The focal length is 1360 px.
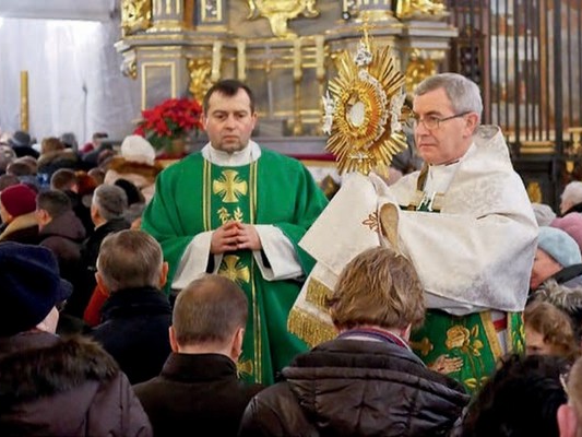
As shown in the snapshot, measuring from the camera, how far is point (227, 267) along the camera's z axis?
554cm

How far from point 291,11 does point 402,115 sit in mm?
7519

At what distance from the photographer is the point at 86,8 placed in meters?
14.2

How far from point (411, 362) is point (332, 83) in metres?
1.68

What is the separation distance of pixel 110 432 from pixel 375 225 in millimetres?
1583

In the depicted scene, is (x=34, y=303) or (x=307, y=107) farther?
(x=307, y=107)

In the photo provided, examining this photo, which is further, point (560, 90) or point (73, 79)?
point (73, 79)

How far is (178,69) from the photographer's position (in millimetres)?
11921

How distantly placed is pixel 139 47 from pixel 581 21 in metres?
4.97

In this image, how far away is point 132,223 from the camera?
733 centimetres

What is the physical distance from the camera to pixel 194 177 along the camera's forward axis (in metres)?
5.70

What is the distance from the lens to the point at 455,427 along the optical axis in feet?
11.0

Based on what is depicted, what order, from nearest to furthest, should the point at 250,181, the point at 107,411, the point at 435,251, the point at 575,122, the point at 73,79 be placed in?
the point at 107,411 → the point at 435,251 → the point at 250,181 → the point at 575,122 → the point at 73,79

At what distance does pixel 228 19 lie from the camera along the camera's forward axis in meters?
12.2

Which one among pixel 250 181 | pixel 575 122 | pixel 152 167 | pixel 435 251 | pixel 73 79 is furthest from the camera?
pixel 73 79

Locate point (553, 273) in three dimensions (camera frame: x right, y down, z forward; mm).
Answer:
(1045, 220, 5419)

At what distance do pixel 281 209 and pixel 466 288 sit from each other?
148 centimetres

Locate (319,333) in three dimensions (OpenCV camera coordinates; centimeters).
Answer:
(10, 40, 473)

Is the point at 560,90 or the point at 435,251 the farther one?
the point at 560,90

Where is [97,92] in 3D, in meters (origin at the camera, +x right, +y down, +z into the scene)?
(-2.42, -1.58, 16.98)

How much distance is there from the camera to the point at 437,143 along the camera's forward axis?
4.63 metres

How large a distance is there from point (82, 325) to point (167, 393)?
5.60 ft

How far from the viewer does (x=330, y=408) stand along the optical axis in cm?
332
